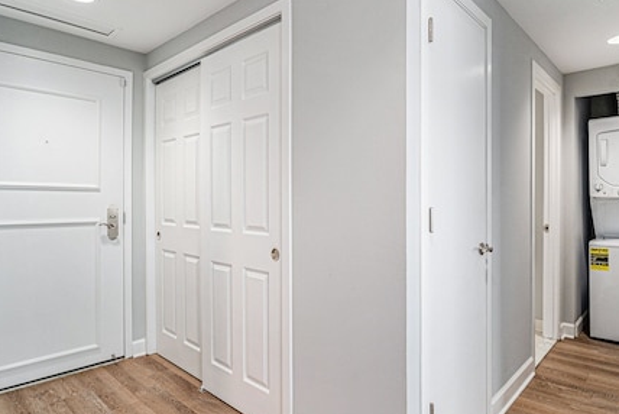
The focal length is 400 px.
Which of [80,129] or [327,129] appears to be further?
[80,129]

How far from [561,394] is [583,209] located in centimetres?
199

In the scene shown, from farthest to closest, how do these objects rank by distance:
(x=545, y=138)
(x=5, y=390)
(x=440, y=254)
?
(x=545, y=138), (x=5, y=390), (x=440, y=254)

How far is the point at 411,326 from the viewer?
4.89ft

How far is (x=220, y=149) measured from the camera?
2.43 metres

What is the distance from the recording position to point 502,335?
226cm

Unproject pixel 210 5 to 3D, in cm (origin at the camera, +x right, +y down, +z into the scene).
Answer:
(-57, -118, 236)

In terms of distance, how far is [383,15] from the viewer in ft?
4.98

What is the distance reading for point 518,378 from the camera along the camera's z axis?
244 centimetres

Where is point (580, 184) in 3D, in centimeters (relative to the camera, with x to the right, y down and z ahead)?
(254, -21, 352)

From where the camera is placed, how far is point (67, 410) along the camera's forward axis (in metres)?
2.38

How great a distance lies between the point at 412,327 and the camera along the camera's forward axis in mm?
1498

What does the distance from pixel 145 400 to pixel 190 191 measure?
1309 millimetres

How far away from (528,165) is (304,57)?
1.72 m

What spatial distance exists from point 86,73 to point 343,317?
8.32 ft

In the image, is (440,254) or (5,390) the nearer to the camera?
(440,254)

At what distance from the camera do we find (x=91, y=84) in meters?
2.94

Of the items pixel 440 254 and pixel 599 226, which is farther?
pixel 599 226

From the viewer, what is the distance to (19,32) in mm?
2665

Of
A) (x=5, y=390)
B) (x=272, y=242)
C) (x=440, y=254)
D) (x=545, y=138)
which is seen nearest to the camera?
(x=440, y=254)

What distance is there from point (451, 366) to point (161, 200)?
2.39 metres

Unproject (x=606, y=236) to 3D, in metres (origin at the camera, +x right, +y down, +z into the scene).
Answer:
(2.78, 0.28, 3.51)

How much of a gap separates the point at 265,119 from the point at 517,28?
1.73m
